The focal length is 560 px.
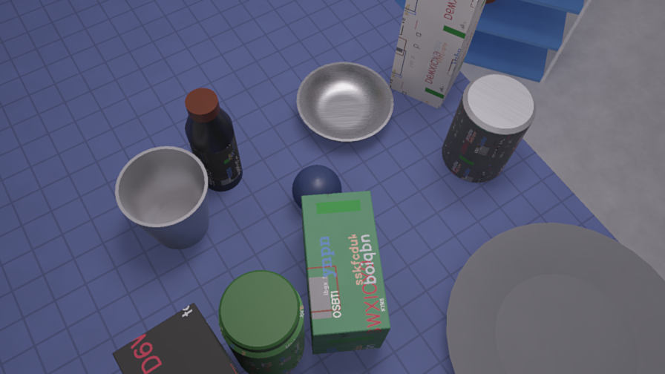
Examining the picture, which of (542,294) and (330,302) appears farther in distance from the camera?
(542,294)

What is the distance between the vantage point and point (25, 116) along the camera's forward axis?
0.665 m

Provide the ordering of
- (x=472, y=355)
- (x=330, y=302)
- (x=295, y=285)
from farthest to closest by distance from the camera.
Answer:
(x=295, y=285) > (x=472, y=355) > (x=330, y=302)

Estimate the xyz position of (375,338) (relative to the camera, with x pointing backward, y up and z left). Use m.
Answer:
(-0.511, -0.137, -0.039)

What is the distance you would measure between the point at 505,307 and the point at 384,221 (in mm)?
154

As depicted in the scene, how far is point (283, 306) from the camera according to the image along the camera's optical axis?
1.432 feet

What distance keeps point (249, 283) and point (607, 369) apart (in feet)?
1.198

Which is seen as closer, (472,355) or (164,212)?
(472,355)

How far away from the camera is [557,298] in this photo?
0.581m

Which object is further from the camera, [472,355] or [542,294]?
[542,294]

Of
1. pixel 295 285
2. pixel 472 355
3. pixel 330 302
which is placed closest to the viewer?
pixel 330 302

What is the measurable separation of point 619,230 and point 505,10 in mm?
763

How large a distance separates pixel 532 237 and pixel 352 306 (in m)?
0.230

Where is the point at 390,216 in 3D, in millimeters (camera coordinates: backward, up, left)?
(-622, -32, -63)

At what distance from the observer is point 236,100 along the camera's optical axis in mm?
686

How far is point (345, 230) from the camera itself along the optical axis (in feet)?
1.714

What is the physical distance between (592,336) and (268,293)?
34.1 cm

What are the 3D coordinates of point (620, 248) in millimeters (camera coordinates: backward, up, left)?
(-594, -64, -304)

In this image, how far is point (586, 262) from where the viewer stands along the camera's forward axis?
595 mm

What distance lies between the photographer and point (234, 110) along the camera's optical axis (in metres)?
0.679

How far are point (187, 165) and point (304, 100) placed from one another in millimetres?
175

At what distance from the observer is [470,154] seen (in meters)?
0.597

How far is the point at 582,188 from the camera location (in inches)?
66.90
